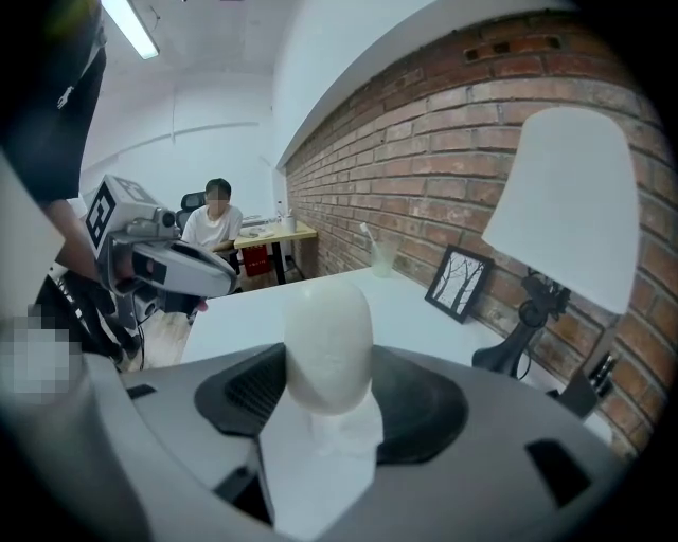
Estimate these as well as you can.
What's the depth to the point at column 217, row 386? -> 4.0 cm.
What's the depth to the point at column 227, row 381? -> 4.5 cm.
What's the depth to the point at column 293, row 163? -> 150.1 cm.
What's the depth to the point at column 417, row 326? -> 29.7 cm.
